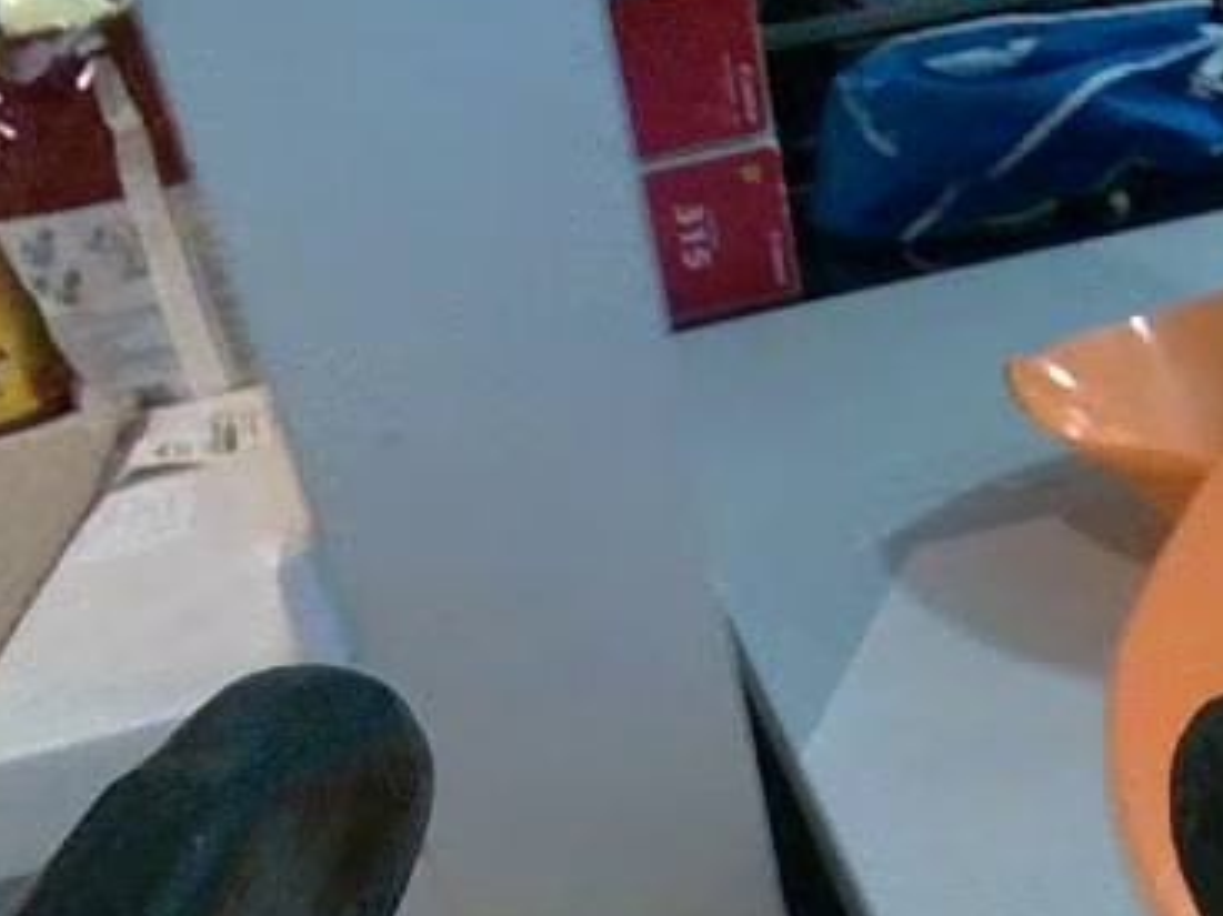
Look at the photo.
Suppose someone pokes the blue bag at pixel (968, 124) so it slides left in the picture; does it go toward the centre or away from the centre of the frame?
Toward the centre.
Measured horizontally, which side edge of the photo is a shorter distance from the blue bag at pixel (968, 124): left or right?
Right.
